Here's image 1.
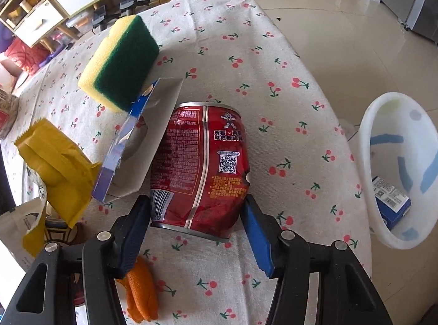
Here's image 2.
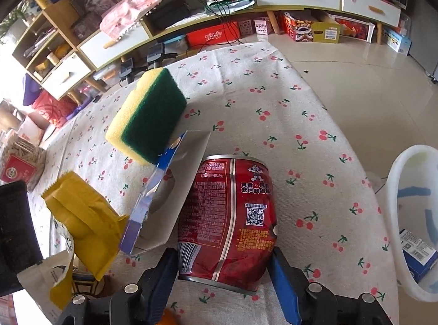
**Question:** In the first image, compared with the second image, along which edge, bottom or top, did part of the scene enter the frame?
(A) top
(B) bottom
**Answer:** B

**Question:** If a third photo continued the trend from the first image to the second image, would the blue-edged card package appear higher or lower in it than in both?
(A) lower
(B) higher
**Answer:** A

